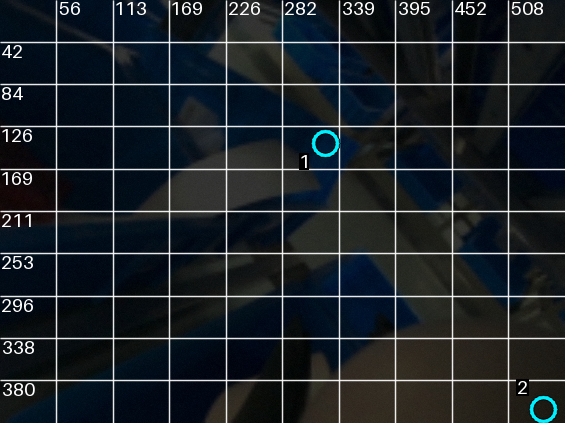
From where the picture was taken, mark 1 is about 70.2 centimeters away.
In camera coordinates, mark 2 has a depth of 5.0 centimeters.
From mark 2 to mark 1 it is 66.8 centimeters.
